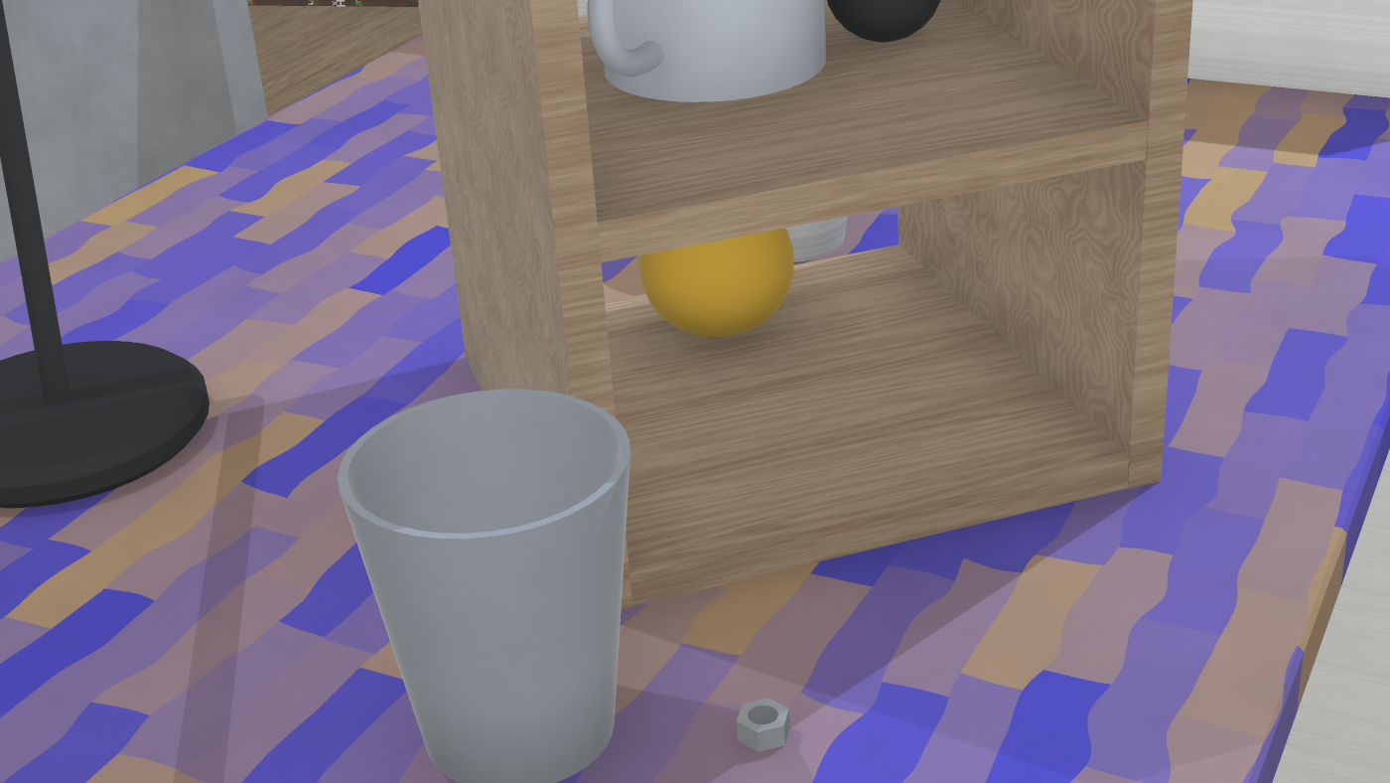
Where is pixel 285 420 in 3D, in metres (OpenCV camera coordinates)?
(-0.183, 0.013, 0.848)

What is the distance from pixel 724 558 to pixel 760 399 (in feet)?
0.38

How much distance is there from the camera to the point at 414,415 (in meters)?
0.62

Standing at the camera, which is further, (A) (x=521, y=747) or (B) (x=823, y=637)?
(B) (x=823, y=637)

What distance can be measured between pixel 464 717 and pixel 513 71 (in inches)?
8.47

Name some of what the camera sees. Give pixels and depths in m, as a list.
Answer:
- nut [763, 724]: 0.625 m

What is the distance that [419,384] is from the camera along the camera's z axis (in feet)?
2.86

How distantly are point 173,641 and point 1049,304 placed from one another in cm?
37.5

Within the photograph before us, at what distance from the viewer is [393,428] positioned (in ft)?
2.03

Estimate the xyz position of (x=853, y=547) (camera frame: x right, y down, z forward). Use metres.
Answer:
(0.061, 0.060, 0.725)

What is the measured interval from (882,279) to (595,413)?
1.047 feet

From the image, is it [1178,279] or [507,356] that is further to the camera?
[1178,279]

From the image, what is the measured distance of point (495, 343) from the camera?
0.79m

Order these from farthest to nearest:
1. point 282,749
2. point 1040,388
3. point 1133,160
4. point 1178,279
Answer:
point 1178,279
point 1040,388
point 1133,160
point 282,749

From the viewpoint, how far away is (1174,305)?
0.90 metres

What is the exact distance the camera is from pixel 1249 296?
0.90 meters

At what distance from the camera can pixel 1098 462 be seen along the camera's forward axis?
0.75 meters

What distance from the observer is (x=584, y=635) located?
1.943ft
